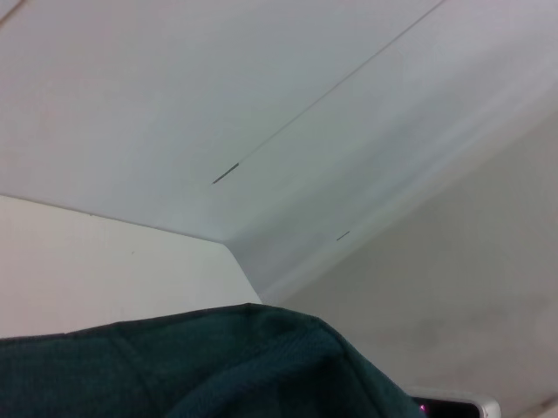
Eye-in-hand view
the spot at pixel column 183, row 178 distance from lens = 64.0 cm.
the spot at pixel column 319, row 212 distance from lens = 105.3 cm.
the spot at pixel column 396, row 308 distance from lens = 155.8 cm.
the spot at pixel column 22, row 198 distance from lens = 50.4 cm.
the spot at pixel column 424, row 220 distance from lens = 154.5 cm.
the spot at pixel column 58, row 191 distance from lens = 52.5 cm.
